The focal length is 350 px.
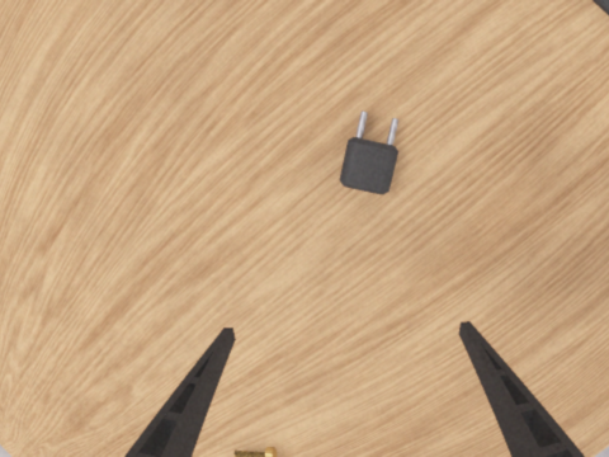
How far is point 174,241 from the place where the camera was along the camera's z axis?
24.7cm

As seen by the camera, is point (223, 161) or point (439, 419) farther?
point (439, 419)

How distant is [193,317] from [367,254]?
0.149m

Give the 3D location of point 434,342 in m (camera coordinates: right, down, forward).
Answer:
(0.100, 0.090, 0.247)

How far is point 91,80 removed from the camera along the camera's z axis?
0.216 meters

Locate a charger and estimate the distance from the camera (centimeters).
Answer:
[369, 160], 19.5 centimeters

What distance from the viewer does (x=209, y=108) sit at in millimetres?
214

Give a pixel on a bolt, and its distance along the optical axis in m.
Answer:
[251, 453], 0.304 m

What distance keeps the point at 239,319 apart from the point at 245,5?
0.225 metres

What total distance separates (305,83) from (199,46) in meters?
0.077

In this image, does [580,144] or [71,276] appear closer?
[580,144]

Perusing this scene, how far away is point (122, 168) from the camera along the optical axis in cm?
23.5

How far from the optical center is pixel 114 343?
0.958ft

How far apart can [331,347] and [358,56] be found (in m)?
0.209

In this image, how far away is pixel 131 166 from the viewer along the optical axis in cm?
23.3

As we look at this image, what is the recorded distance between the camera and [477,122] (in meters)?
0.194

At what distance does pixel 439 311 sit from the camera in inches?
9.38

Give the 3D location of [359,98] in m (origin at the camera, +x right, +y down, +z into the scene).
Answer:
(0.033, -0.080, 0.200)
